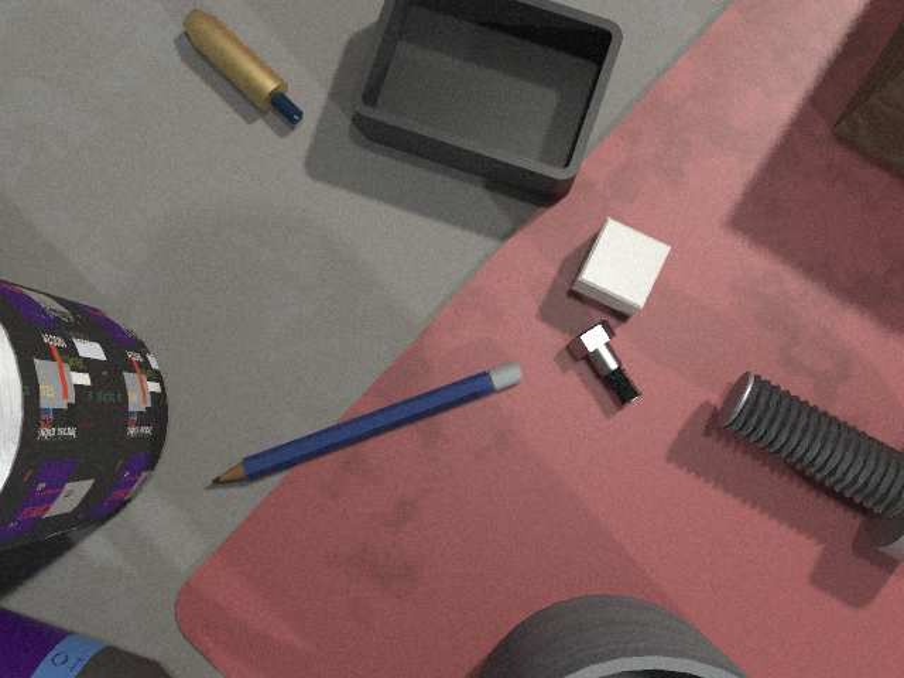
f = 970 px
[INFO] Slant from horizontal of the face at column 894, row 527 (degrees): 90 deg
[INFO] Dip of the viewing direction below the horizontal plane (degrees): 85 deg
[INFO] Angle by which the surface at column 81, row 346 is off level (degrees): 90 deg
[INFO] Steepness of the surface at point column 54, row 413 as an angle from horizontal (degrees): 90 deg
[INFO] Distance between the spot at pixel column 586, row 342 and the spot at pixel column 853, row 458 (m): 0.084 m
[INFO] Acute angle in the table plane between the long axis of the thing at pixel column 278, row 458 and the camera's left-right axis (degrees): 20 deg
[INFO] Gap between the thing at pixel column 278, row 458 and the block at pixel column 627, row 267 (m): 0.030 m
